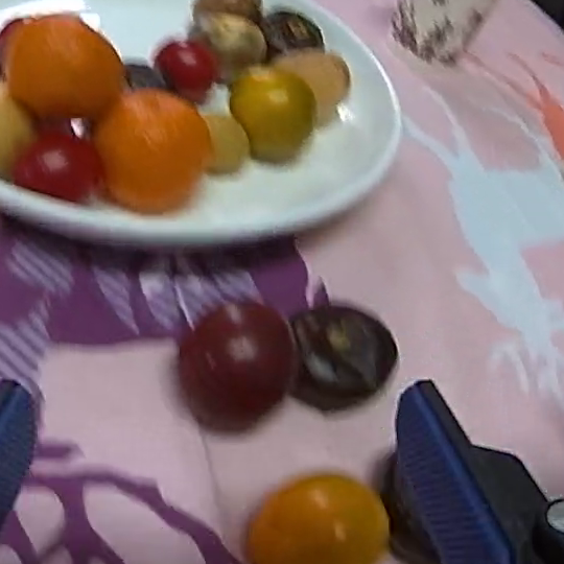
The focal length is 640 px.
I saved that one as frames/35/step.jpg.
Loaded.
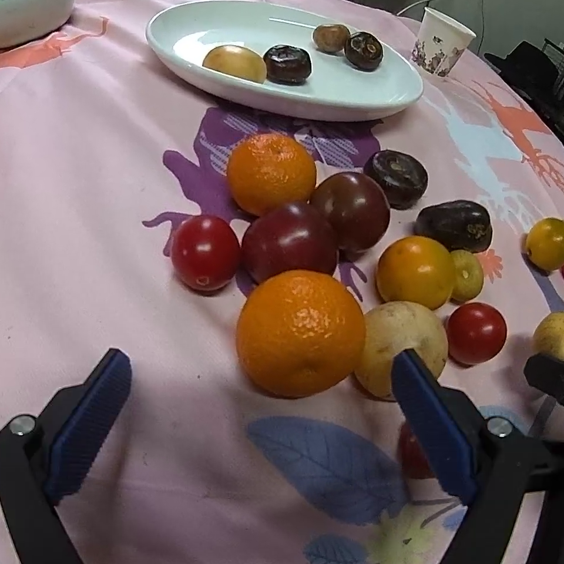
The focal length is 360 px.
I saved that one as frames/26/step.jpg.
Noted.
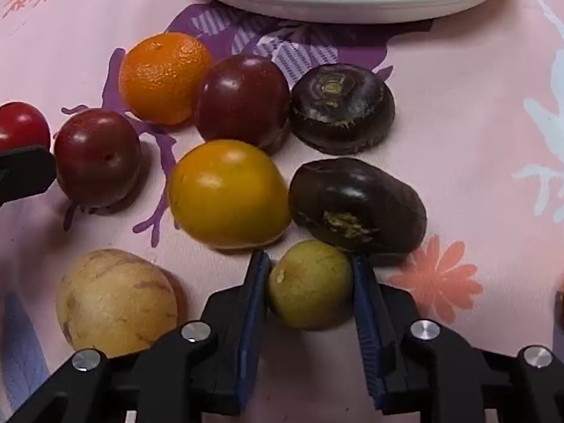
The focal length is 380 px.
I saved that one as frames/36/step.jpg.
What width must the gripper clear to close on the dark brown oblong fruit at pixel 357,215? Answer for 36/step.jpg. I'd say 1.0 inches.
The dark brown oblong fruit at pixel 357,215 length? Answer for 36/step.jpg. Around 1.8 inches long.
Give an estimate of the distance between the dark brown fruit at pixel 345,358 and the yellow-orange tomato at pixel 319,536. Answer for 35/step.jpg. Somewhere around 2.7 inches.
